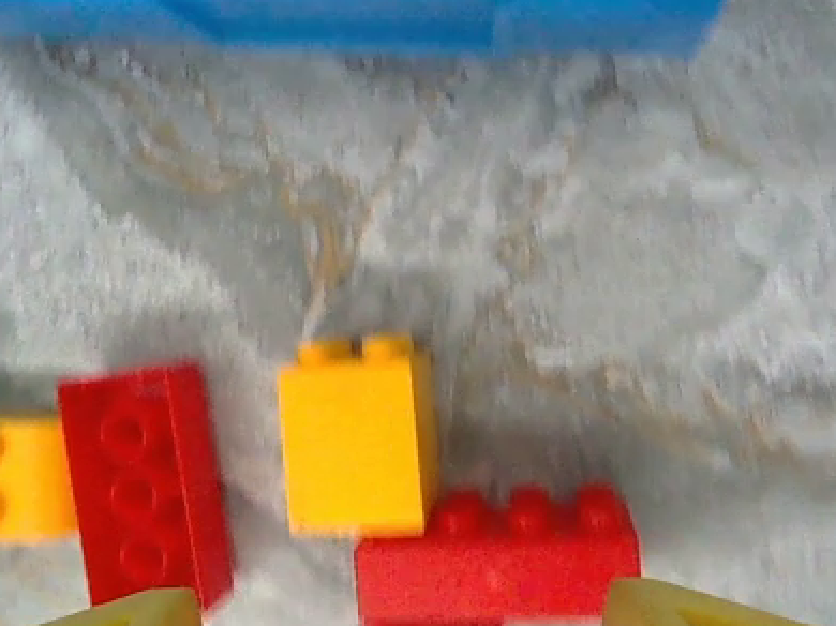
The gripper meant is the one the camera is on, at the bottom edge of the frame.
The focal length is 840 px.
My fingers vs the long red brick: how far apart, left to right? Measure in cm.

2.2 cm to the right

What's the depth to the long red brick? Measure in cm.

~18.5 cm

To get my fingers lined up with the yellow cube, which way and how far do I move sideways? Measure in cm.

0.9 cm to the left

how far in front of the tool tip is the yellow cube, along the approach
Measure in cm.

~9.0 cm

